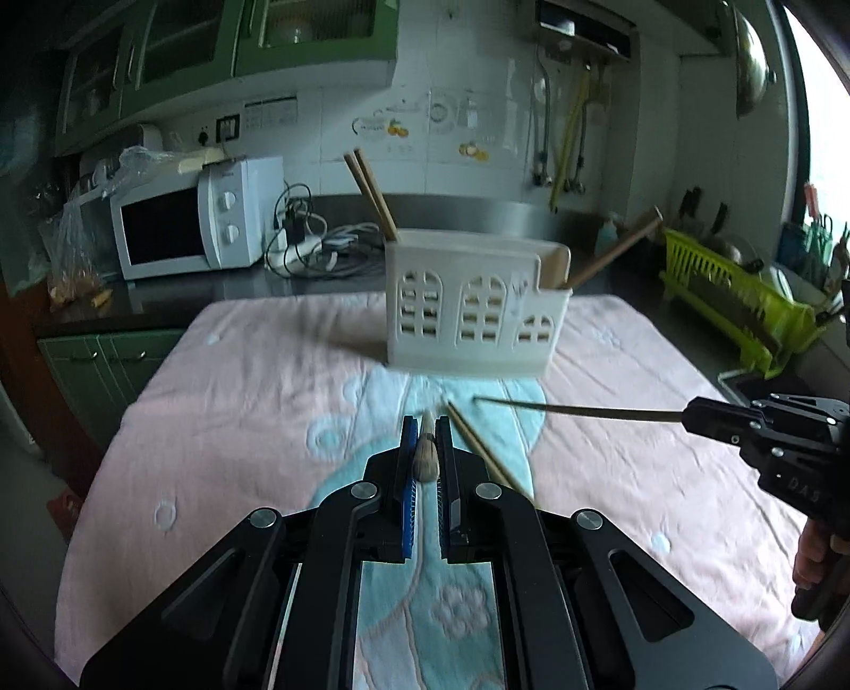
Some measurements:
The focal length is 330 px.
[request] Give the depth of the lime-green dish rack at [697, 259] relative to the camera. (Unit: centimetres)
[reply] Roughly 55.9 centimetres from the viewpoint.
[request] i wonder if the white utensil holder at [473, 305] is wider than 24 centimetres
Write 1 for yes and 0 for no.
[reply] 0
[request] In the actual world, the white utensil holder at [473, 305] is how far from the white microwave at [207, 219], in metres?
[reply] Straight line: 0.604 metres.
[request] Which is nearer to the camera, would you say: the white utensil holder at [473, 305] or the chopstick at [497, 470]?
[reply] The nearer one is the chopstick.
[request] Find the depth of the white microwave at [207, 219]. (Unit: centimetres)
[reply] 54.4 centimetres, roughly.
